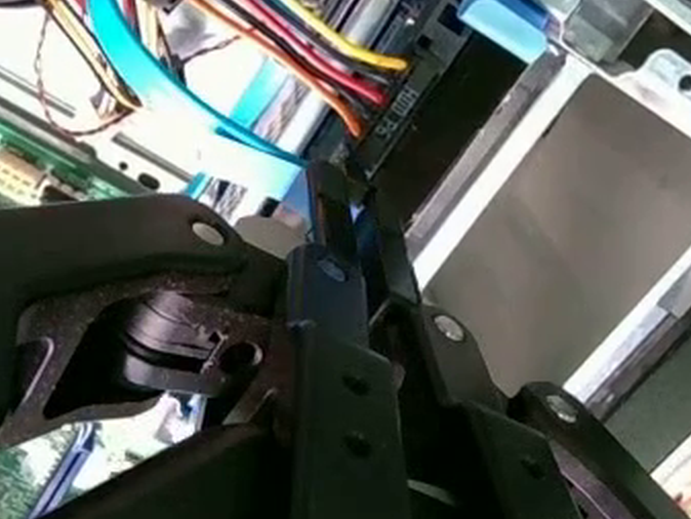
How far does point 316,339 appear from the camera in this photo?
0.320ft

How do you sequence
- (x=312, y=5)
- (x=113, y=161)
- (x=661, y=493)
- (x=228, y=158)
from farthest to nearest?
(x=113, y=161), (x=312, y=5), (x=228, y=158), (x=661, y=493)

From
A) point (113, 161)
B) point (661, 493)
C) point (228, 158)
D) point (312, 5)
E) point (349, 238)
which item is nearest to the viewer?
point (661, 493)

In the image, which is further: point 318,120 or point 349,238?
point 318,120

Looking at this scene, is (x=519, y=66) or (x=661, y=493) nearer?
(x=661, y=493)

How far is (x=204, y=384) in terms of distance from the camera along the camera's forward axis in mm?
111

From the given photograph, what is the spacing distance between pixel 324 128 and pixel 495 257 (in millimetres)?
143

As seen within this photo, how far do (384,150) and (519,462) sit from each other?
0.260 ft

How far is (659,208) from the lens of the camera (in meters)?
0.21

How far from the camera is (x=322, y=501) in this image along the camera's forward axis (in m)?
0.07

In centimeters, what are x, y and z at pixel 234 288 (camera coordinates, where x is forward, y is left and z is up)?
(11.3, 1.6, -0.4)

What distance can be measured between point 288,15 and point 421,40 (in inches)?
1.05

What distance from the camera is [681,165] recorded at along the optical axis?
0.696 feet

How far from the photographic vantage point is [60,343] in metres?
0.09

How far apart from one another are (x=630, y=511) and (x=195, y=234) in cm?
6.8

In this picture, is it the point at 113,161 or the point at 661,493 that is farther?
the point at 113,161

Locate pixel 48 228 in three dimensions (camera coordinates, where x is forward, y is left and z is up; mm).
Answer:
(94, 35, 4)

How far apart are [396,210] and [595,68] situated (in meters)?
0.05

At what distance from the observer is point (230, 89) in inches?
11.95

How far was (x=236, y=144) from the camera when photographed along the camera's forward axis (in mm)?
155

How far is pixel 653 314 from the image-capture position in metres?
0.17

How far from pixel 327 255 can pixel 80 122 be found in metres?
0.20

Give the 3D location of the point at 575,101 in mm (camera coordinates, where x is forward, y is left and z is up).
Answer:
(296, -81, 56)
